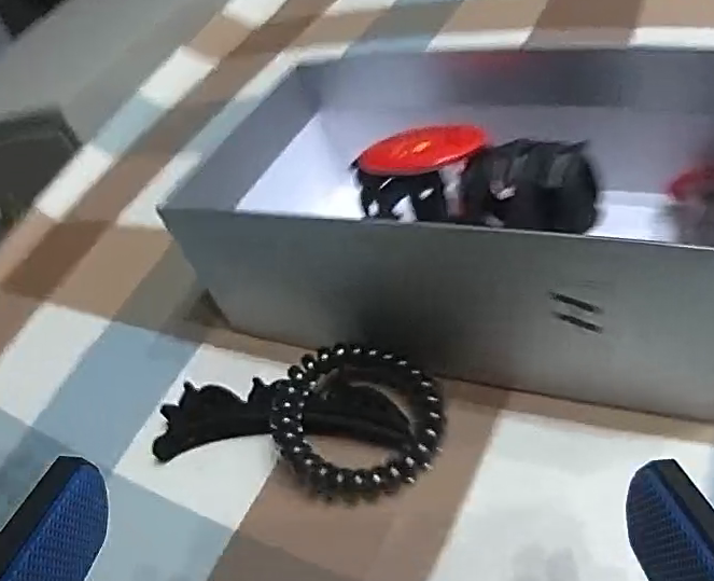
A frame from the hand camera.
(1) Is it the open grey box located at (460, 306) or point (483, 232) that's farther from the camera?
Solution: The open grey box located at (460, 306)
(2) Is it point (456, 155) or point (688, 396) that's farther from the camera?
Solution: Point (456, 155)
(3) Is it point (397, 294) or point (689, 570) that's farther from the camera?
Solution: Point (397, 294)
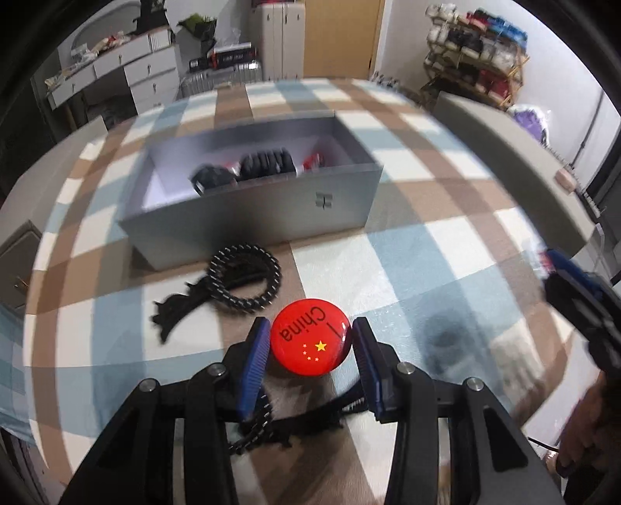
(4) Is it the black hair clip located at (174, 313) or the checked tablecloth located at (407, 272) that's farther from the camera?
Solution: The checked tablecloth
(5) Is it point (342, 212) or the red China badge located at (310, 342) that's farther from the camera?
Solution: Point (342, 212)
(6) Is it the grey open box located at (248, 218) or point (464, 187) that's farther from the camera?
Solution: Point (464, 187)
